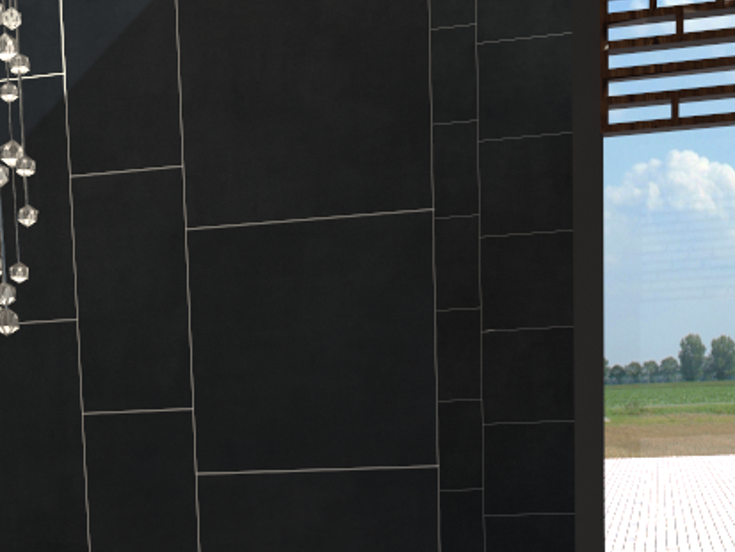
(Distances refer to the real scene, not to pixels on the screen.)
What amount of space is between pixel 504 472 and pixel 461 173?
65 cm

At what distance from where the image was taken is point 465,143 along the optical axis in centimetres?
351

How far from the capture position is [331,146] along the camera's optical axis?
3.56m

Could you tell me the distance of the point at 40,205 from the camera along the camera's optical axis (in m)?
3.68

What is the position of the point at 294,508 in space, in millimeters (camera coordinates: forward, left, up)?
(3519, 162, -523)

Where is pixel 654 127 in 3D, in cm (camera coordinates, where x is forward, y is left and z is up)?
(333, -57, 28)

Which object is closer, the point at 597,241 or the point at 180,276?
the point at 597,241

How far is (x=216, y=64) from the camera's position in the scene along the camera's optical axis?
363 cm

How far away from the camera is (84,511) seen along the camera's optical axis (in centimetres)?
361

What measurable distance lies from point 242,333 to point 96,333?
1.17ft

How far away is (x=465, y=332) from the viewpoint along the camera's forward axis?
11.4 ft

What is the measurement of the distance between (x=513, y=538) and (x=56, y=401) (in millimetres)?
1125

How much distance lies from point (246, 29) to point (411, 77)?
0.39 meters

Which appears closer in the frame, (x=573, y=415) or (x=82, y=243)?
(x=573, y=415)

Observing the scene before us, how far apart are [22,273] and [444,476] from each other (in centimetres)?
109

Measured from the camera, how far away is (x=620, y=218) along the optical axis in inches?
135

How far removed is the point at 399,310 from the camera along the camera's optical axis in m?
3.51

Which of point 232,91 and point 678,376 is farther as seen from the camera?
point 232,91

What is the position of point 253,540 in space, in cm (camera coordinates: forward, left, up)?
(353, 26, -60)

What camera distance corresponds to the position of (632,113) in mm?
3449

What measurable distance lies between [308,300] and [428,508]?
21.3 inches
